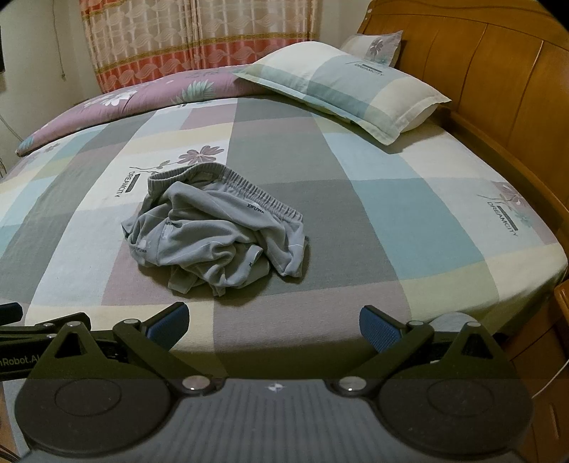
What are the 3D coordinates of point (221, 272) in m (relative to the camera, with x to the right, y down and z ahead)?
(-0.064, 0.033, 0.295)

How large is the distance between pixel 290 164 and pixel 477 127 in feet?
2.09

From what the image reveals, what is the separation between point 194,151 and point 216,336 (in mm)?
484

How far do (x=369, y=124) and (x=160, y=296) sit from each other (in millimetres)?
605

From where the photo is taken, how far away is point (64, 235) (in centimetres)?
40.6

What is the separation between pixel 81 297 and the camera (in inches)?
12.29

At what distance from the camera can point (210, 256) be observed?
0.938ft

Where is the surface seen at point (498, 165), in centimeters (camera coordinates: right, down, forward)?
(62.5, -22.2, 53.1)

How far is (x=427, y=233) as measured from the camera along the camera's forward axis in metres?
0.38

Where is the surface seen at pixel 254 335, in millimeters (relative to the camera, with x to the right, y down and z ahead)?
(-27, 104, 287)

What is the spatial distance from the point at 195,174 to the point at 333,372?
0.30 metres

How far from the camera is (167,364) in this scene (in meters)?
0.06

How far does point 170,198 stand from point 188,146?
1.351 ft

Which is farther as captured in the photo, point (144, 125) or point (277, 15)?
point (277, 15)

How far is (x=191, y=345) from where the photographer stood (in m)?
0.28

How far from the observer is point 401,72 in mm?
633

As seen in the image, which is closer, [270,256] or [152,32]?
[270,256]

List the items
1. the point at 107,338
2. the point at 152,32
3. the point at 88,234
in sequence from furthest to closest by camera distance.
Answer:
the point at 152,32 > the point at 88,234 > the point at 107,338

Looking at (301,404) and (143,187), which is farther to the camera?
(143,187)

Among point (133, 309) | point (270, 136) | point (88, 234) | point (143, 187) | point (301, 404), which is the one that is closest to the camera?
point (301, 404)

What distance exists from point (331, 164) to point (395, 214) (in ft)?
0.62

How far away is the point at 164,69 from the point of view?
199.4 centimetres

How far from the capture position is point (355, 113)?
2.073ft
